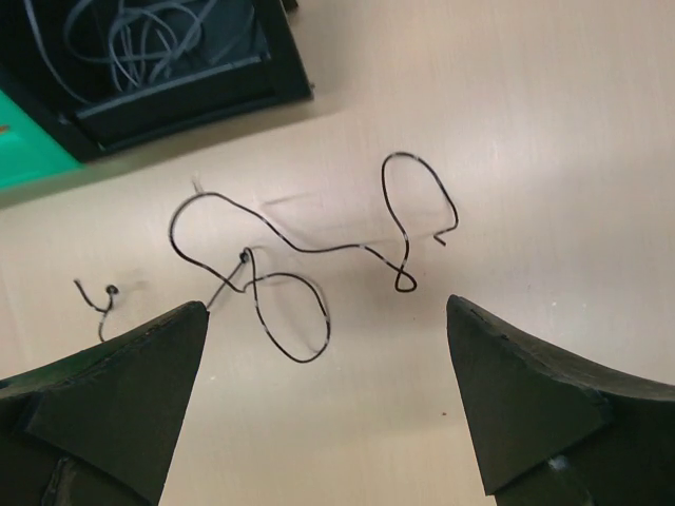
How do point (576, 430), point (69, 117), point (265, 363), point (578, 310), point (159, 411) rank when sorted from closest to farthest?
point (576, 430) → point (159, 411) → point (69, 117) → point (578, 310) → point (265, 363)

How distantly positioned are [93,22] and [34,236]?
125mm

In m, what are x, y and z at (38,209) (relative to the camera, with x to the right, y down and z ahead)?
(-0.175, -0.027, 0.239)

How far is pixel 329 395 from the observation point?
23.0 centimetres

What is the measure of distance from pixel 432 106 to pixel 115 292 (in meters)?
0.20

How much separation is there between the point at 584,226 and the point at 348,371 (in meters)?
0.14

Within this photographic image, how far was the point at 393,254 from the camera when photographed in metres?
0.22

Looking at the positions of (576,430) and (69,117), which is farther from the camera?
(69,117)

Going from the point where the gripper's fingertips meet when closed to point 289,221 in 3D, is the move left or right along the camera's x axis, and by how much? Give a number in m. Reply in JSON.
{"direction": "left", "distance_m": 0.021}

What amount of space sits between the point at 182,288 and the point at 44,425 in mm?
170

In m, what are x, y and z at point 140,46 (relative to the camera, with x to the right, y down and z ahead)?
(-0.103, -0.108, 0.213)

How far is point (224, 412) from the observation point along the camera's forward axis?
239 mm

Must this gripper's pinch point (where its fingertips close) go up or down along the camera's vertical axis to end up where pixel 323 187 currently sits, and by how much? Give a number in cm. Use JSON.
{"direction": "up", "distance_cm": 5.5}

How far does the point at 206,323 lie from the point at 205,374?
0.10 metres

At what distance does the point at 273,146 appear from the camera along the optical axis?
219 mm

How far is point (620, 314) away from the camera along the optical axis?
8.09 inches

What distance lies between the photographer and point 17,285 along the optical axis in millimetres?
247

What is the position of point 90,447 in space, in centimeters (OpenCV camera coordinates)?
(-4.8, 3.7, 8.0)

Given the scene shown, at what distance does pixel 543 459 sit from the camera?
0.08 m

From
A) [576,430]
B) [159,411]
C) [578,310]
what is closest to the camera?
[576,430]

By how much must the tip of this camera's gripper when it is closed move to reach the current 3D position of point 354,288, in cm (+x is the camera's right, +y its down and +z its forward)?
(1.3, -0.2, 7.2)

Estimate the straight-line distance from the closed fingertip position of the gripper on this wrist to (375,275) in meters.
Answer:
0.07

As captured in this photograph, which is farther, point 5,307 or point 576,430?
point 5,307

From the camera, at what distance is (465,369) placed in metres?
0.13

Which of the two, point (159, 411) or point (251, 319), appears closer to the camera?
point (159, 411)

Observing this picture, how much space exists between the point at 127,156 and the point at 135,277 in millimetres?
68

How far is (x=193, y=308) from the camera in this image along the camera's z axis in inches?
5.38
